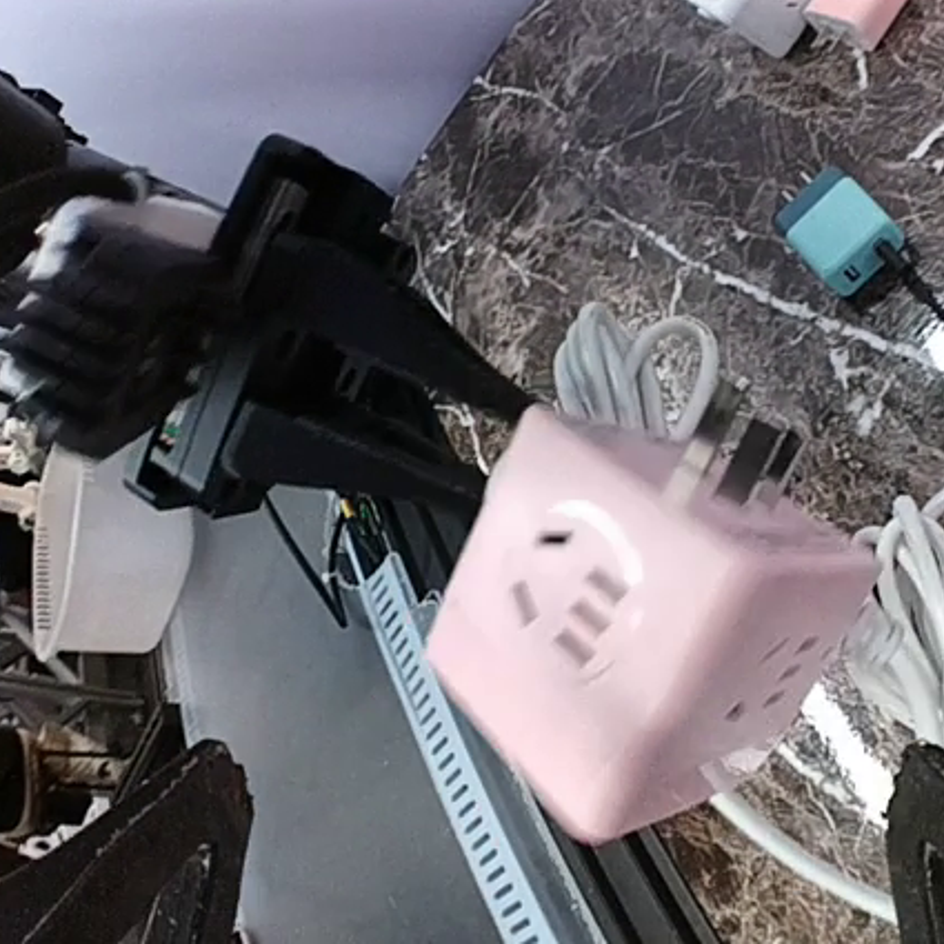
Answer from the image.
> If fog creeps into the image from the bottom edge, which of the small pink adapter at pixel 645,611 or the teal adapter at pixel 834,223 is swallowed first?
A. the teal adapter
B. the small pink adapter
B.
> Imagine a barrier running down the right edge of the frame. Which would be nearer to it sideways, the small pink adapter at pixel 645,611 or the teal adapter at pixel 834,223?
A. the small pink adapter
B. the teal adapter
B.
> Which direction, right or left as seen by the camera, moves the teal adapter at pixel 834,223 horizontally farther from the small pink adapter at pixel 645,611?
A. right
B. left
A.
> First claim: the small pink adapter at pixel 645,611 is closer to the camera than the teal adapter at pixel 834,223. Second claim: the teal adapter at pixel 834,223 is closer to the camera than the small pink adapter at pixel 645,611. Which should be rejected, the first claim or the second claim?
A. the first claim
B. the second claim
B.
